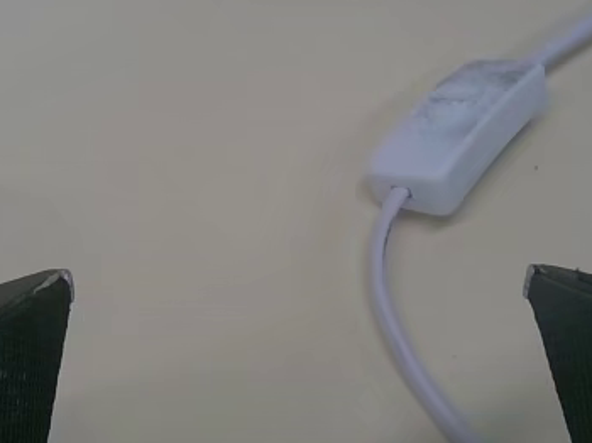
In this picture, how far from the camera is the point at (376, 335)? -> approximately 0.154 meters
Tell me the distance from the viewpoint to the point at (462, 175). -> approximately 0.173 meters
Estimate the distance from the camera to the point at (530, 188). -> approximately 0.184 meters
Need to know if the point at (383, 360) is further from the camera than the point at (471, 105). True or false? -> false
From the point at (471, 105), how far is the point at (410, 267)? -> approximately 0.051 meters
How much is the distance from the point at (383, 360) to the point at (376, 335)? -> approximately 0.007 meters
